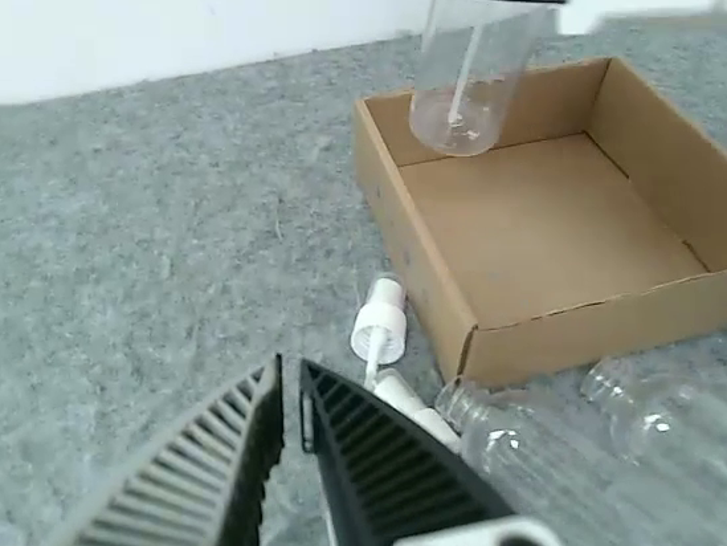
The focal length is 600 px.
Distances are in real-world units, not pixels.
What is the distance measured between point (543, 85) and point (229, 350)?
0.817ft

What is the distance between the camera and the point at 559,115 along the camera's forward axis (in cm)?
40.0

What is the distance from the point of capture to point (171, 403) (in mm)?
288

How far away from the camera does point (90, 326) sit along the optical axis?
1.055 feet

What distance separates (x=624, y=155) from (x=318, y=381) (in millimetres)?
332

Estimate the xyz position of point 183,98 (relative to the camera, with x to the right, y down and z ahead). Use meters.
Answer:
(-0.142, -0.137, 0.469)

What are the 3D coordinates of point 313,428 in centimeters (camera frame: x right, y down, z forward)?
(-1.0, 3.1, 11.9)

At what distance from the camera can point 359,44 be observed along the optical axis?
0.53 m

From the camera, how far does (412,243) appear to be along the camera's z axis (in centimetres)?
29.1

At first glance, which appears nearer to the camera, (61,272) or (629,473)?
(629,473)

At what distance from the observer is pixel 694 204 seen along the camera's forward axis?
0.34 metres

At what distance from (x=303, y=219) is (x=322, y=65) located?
0.18m

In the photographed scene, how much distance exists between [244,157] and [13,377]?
202mm

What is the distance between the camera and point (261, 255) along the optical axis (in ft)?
1.17

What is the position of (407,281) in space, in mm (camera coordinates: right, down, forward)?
(23, 5, 317)

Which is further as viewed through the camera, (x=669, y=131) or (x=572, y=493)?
(x=669, y=131)

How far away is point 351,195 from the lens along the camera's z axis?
0.39m

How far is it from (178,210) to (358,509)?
12.87 inches

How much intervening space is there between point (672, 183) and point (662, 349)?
0.375ft

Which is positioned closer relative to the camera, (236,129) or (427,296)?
(427,296)

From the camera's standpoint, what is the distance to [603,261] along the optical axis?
0.35 metres
